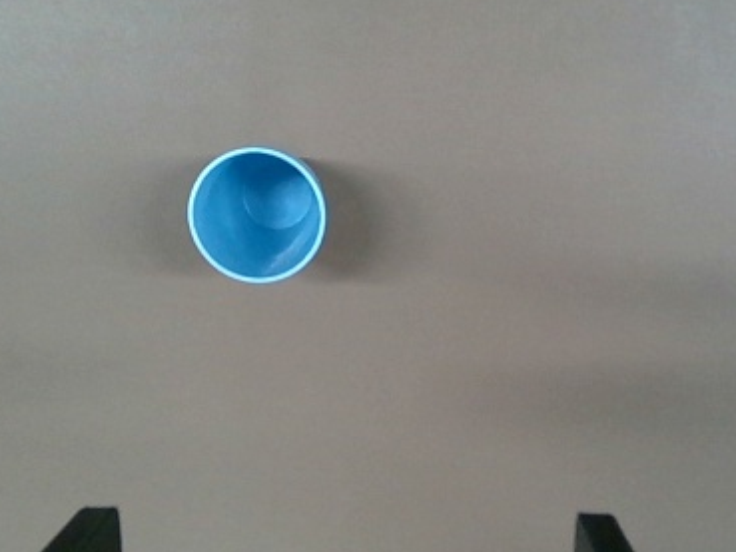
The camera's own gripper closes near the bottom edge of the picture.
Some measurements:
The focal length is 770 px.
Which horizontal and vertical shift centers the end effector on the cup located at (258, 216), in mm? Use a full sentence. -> Before approaching the cup located at (258, 216), the arm must first move 89 mm left and 38 mm up.
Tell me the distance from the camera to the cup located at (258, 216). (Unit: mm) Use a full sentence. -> The estimated depth of the cup located at (258, 216) from the camera is 541 mm.
